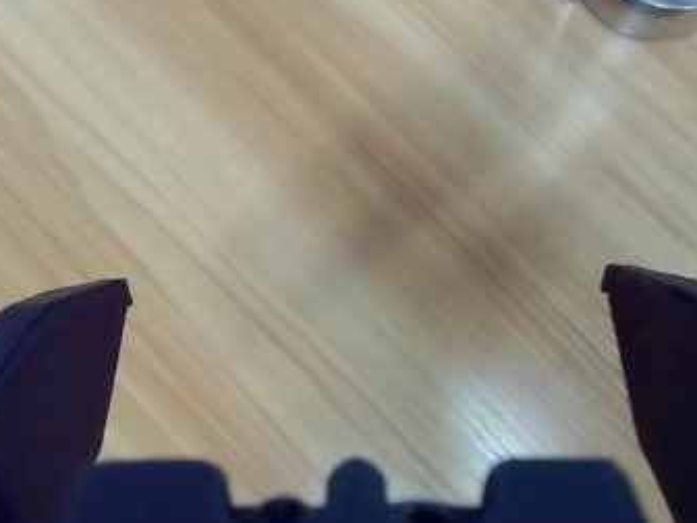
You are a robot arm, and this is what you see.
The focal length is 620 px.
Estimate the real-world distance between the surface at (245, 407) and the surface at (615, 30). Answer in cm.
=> 22.1 cm
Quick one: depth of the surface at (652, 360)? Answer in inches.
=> 3.9 in
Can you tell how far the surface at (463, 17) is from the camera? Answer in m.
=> 0.271 m
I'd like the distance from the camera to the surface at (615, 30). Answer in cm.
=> 26.1 cm
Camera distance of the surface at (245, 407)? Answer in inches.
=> 10.4 in
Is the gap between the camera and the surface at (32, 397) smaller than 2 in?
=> Nope
